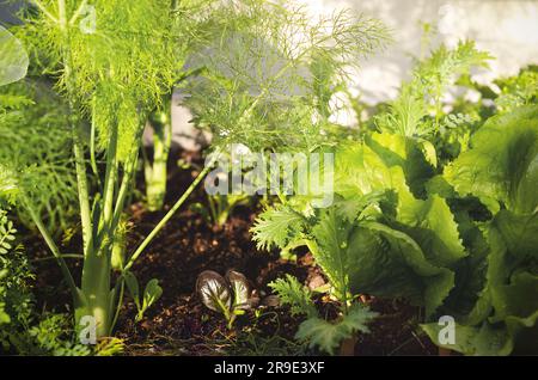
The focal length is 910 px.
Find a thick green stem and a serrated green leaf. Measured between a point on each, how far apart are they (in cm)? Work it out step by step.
Thick green stem: at (171, 212), depth ≈ 112.2 cm
Serrated green leaf: at (335, 330), depth ≈ 96.1 cm
Gap in the image plane ≈ 22.5 cm
Depth gap = 112.2 − 96.1 = 16.1 cm
Distance = √(gap in the image plane² + depth gap²) = √(22.5² + 16.1²) = 27.7 cm
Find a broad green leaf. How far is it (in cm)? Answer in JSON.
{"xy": [396, 268], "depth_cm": 107.3}
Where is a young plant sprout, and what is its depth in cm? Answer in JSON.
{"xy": [225, 293], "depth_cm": 115.0}
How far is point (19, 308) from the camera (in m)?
1.041
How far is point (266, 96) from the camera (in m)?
1.183
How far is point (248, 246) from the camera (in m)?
1.349
